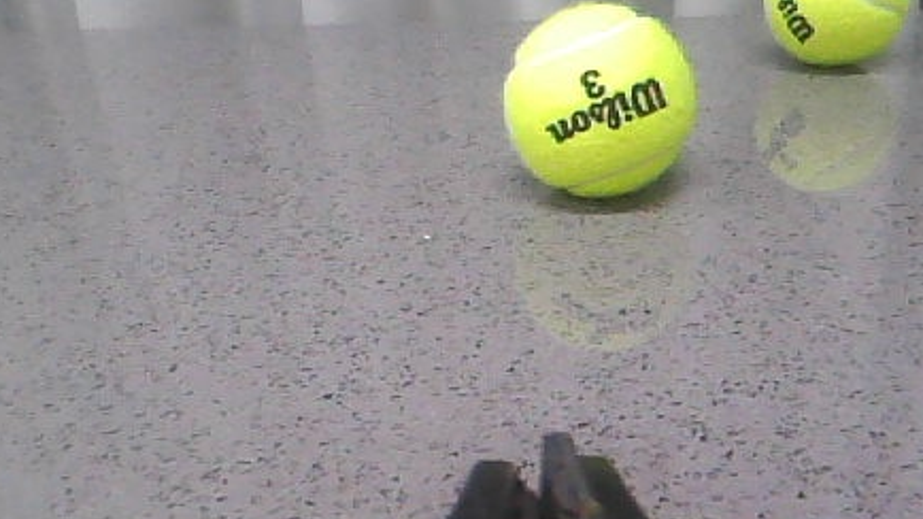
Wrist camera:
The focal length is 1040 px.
Please check if the plain yellow-green ball at 602,77's width goes beyond 10 cm.
A. Yes
B. No
=> B
depth of the plain yellow-green ball at 602,77
A. 145.4 cm
B. 70.5 cm
C. 34.2 cm
=> C
